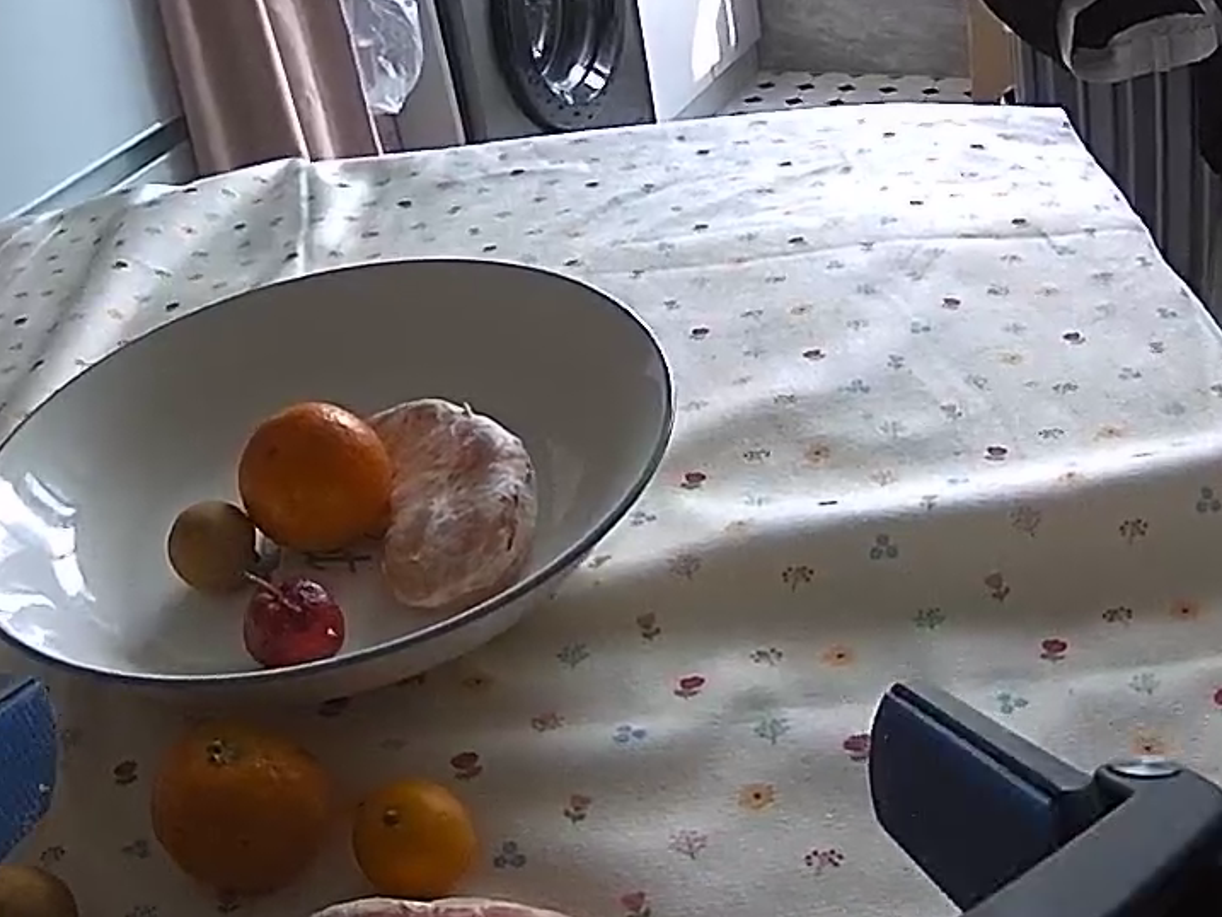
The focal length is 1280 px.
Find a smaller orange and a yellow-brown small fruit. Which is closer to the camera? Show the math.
Smaller orange: at (416, 837), depth ≈ 24.8 cm
Yellow-brown small fruit: at (213, 542), depth ≈ 34.8 cm
Comparison: 24.8 < 34.8
Closer to the camera: smaller orange
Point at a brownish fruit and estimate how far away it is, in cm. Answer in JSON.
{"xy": [19, 916], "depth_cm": 24.3}
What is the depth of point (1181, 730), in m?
0.244
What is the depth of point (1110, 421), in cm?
34.4
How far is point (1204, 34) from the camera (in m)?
1.010
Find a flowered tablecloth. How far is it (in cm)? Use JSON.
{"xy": [849, 348], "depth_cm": 40.5}
